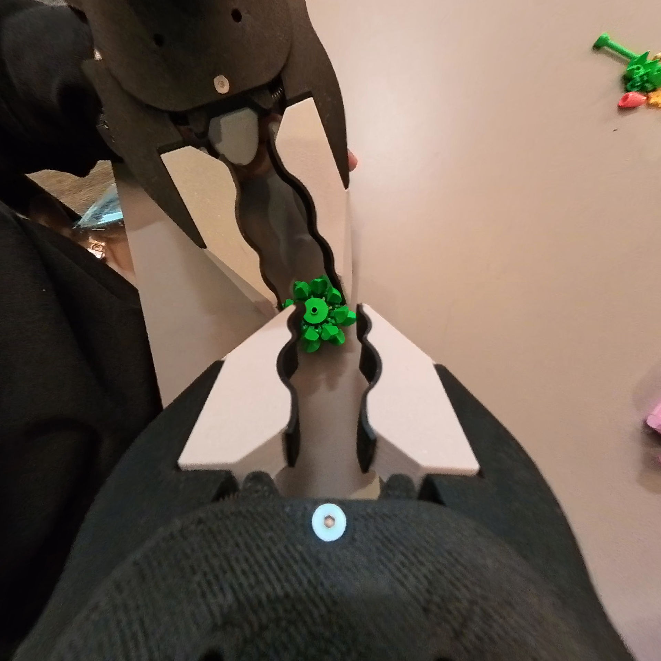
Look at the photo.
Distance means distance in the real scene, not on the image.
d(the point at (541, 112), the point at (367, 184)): 12.5 cm.
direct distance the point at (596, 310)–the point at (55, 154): 40.2 cm.
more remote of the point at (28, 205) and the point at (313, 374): The point at (28, 205).
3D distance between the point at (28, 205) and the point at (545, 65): 46.1 cm.
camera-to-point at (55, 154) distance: 21.4 cm.
